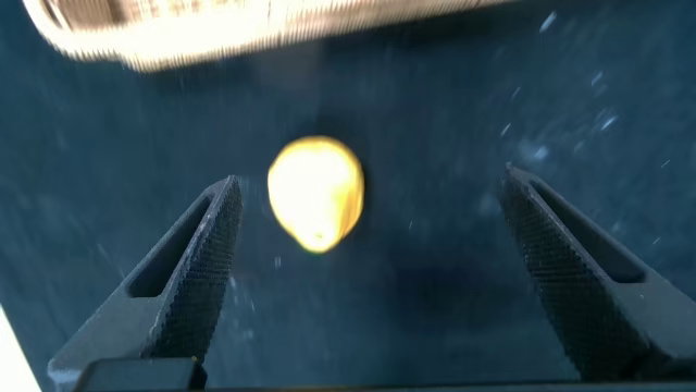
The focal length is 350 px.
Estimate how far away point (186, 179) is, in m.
0.281
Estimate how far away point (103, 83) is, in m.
0.265
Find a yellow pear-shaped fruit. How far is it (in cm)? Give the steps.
Location: (315, 173)
Edges: (280, 152), (354, 226)
Span in the image = sqrt((354 - 280)**2 + (226 - 152)**2) = 105 px
Real span ~ 7.0 cm
Depth = focal length * real span / span in the image = 350 * 7.0 / 105 = 23.3 cm
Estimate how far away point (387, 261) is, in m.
0.296
